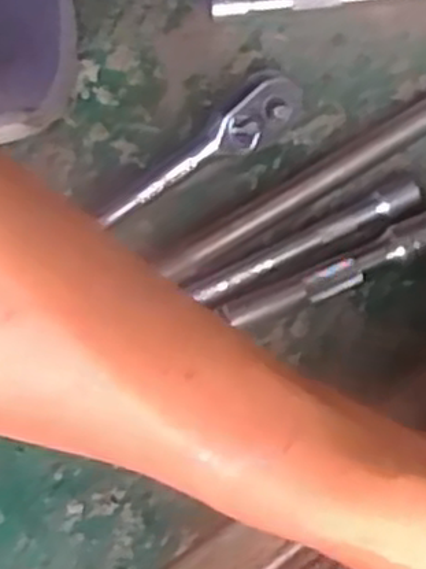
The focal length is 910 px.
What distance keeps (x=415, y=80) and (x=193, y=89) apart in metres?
0.11

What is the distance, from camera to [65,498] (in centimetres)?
39.1

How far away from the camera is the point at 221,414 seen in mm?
225

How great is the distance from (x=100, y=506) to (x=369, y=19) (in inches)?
10.67

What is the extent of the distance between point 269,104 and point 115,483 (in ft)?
0.60

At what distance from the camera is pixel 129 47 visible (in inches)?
18.10

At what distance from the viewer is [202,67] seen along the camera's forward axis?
456mm

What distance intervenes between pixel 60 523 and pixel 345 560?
0.18 metres

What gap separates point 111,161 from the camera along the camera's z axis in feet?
1.45

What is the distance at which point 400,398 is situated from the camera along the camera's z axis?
12.09 inches

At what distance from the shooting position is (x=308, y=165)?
0.43m

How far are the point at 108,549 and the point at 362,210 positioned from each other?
187 mm

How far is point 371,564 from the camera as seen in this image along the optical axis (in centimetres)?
23.3

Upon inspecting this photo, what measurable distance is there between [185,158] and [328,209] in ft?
0.23

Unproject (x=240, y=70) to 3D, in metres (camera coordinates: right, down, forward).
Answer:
(0.014, -0.106, 0.454)

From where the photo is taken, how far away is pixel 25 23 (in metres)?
0.42

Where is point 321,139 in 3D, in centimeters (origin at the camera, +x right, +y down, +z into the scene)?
(5.3, -7.1, 44.2)

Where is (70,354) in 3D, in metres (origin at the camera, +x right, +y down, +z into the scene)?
(-0.033, 0.016, 0.213)
